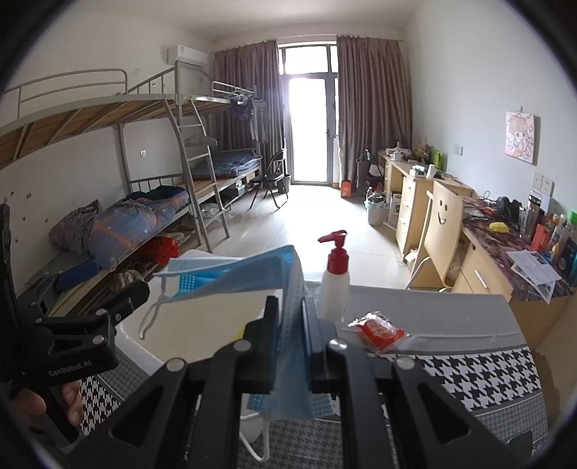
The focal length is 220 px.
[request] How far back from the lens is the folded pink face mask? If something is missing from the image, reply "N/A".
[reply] N/A
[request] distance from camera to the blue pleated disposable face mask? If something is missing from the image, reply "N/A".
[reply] It's roughly 0.4 ft from the lens.
